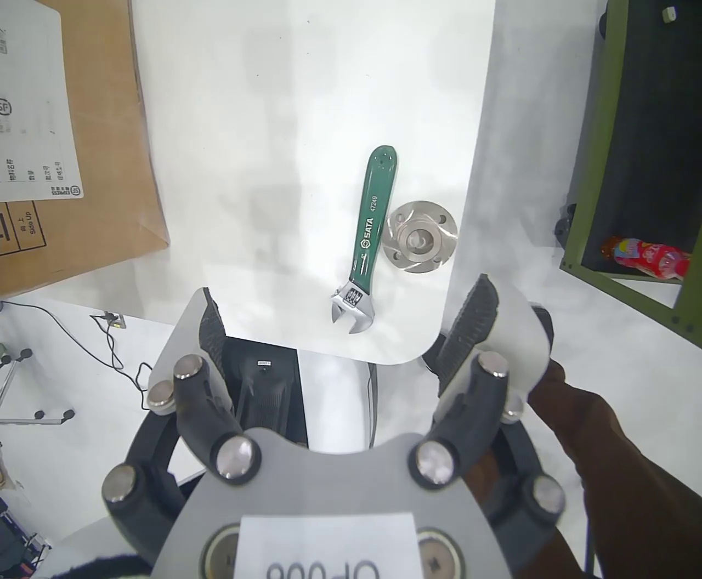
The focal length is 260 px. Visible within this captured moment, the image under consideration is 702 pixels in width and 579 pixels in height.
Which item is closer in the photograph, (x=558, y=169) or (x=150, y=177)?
(x=150, y=177)

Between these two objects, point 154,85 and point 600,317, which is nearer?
point 154,85

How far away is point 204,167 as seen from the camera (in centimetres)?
23.7

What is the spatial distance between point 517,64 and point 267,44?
29.69 inches

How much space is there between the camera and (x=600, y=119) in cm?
51.5

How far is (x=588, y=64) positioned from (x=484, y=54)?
77.7 centimetres

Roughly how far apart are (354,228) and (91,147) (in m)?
0.217

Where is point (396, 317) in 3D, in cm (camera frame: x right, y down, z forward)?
(4.9, 3.4, 23.7)

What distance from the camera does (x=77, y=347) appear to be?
52.71 inches

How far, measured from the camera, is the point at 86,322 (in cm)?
127.3

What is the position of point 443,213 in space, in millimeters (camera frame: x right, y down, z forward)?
(77, -51, 198)

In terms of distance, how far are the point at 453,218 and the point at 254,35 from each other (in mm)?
207

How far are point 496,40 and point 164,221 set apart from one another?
0.863 metres

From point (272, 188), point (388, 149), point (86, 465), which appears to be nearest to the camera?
point (388, 149)

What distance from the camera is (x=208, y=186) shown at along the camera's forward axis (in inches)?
9.57

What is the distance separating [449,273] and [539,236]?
0.710 m

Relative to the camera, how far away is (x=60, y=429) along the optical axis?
163.1 cm

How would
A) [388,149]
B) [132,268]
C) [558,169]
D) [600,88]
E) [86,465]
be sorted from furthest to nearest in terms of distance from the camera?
[86,465]
[558,169]
[600,88]
[132,268]
[388,149]

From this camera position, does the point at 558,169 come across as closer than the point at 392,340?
No

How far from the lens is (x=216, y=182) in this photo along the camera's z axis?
23.9 centimetres

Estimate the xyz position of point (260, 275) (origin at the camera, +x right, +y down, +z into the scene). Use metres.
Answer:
(-0.080, -0.004, 0.259)

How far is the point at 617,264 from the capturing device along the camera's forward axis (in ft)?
1.908

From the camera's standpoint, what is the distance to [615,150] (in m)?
0.525
